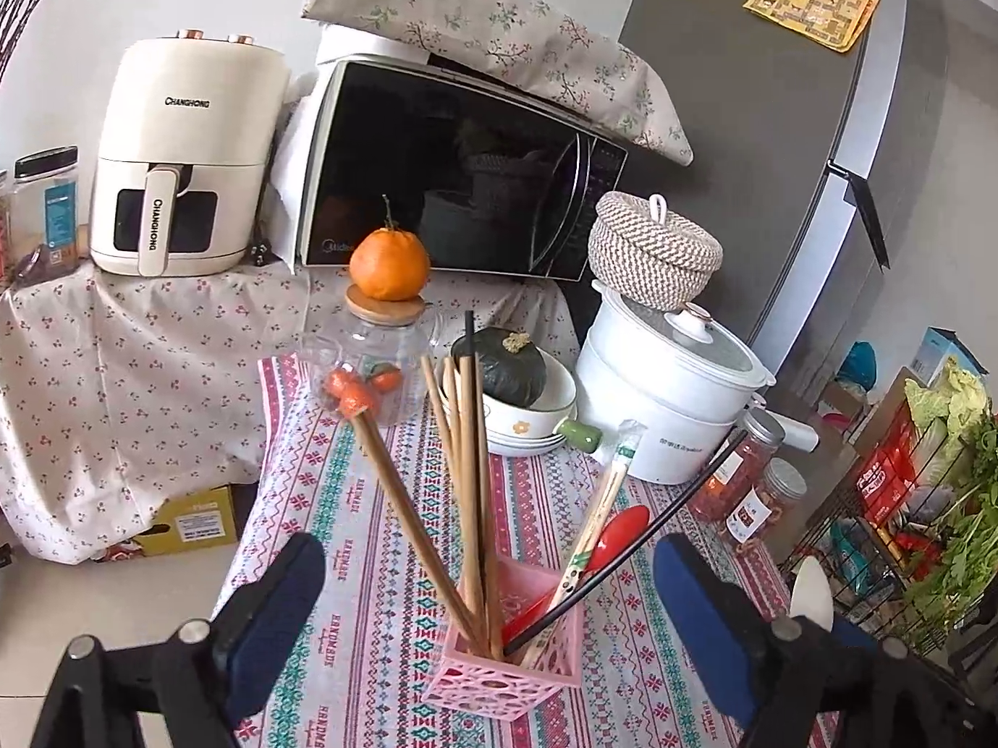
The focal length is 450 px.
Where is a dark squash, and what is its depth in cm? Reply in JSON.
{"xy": [507, 376], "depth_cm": 44.7}
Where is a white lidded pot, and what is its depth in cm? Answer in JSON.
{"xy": [666, 391], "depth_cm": 44.0}
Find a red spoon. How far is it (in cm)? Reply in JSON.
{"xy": [616, 535], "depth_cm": 24.6}
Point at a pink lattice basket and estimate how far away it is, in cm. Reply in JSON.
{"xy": [507, 669], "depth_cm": 19.8}
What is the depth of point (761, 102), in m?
0.503
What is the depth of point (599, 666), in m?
0.312
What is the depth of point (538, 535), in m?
0.412
